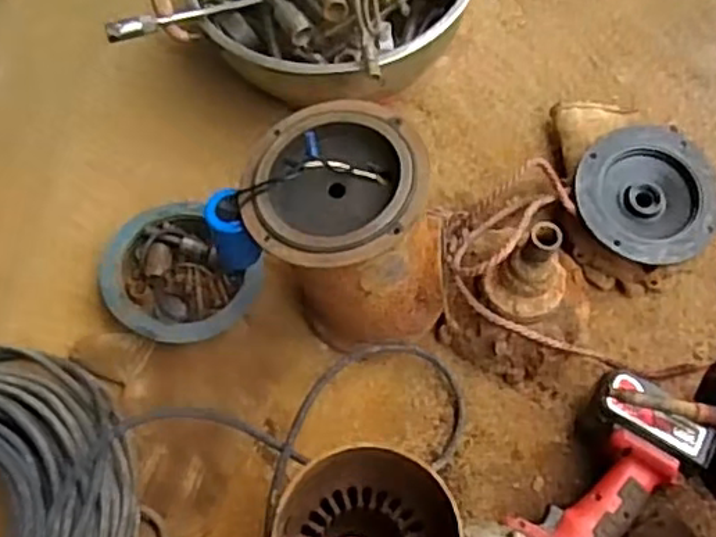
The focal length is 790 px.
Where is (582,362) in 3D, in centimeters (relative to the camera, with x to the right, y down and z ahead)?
(22.4, 9.4, 79.8)

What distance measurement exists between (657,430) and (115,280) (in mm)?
521

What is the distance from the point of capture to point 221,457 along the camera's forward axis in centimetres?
73.3

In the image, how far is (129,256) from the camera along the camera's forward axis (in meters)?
0.791

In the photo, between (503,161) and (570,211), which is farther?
(503,161)

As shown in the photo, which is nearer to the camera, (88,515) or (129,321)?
(88,515)

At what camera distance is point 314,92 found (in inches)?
33.05

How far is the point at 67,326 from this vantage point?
77.9 cm

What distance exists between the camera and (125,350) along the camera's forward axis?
2.540ft

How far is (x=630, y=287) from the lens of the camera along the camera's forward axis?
838 mm

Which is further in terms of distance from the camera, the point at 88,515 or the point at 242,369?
the point at 242,369

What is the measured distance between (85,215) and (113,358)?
6.93 inches

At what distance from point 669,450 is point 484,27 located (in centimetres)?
57.1

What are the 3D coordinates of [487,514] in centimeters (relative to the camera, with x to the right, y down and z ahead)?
(12.0, 22.7, 73.6)

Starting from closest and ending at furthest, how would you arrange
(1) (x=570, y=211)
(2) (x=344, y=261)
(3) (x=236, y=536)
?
(2) (x=344, y=261) < (3) (x=236, y=536) < (1) (x=570, y=211)

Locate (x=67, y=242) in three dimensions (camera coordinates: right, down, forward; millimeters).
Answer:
(-307, -28, 834)

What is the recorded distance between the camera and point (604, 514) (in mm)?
691

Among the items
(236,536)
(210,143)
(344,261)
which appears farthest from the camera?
(210,143)

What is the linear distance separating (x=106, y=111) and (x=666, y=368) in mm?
674

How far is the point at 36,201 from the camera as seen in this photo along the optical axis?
0.855 metres

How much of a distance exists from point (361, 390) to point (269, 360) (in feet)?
0.312

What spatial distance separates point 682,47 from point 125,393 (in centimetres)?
79.2

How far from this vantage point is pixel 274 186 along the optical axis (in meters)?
0.655
